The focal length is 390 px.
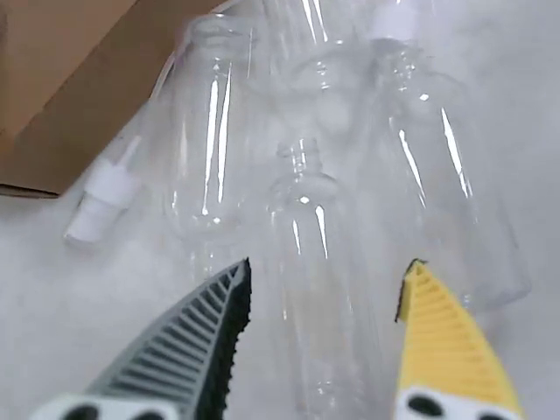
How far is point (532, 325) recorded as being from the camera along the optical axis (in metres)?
0.174

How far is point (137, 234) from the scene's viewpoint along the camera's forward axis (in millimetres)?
209

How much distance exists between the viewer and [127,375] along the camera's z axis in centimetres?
8.2

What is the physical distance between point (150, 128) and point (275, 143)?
0.070m

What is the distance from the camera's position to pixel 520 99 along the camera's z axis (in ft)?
0.620

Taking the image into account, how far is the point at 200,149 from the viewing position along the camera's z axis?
0.212 meters

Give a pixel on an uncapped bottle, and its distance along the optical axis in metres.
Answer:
(305, 202), 0.199 metres

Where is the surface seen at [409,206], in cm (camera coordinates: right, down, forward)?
(6.2, -0.3, 19.1)

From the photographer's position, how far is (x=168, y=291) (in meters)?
0.204

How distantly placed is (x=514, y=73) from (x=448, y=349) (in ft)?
0.519

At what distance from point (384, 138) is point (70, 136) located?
0.500ft

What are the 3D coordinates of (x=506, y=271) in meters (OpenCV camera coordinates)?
(0.102, 0.027, 0.180)

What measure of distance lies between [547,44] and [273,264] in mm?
170

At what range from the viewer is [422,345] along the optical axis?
92 mm

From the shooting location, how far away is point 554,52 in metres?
0.187
